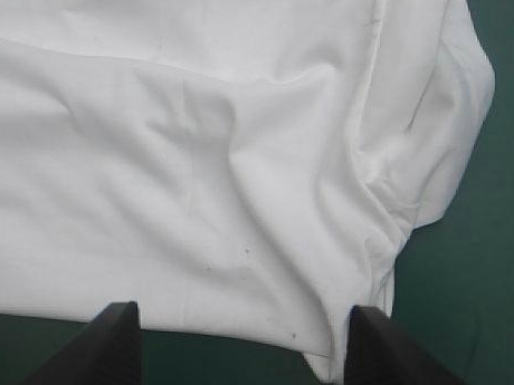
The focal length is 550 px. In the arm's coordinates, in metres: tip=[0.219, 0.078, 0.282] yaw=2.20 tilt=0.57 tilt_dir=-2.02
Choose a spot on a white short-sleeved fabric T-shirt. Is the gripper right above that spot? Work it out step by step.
White short-sleeved fabric T-shirt: pixel (213, 141)
Spot straight below the gripper: (338, 302)
Error right in the image ≈ -0.076 m
Error up in the image ≈ 0.098 m
Image right, in the arm's axes = (cos(yaw), sin(yaw)) = (cos(2.20), sin(2.20)) = (-0.589, 0.808)
Image up, in the arm's axes = (-sin(yaw), cos(yaw)) = (-0.808, -0.589)
Move = error right × image right + error up × image up = -0.076 × (-0.589, 0.808) + 0.098 × (-0.808, -0.589) = (-0.034, -0.119) m
New position = tip + move = (0.219, 0.078) + (-0.034, -0.119) = (0.185, -0.041) m
Length of the move = √((-0.034)² + (-0.119)²) = 0.124 m
Lined up (within 0.02 m)? 0.124 ≥ 0.02, so no
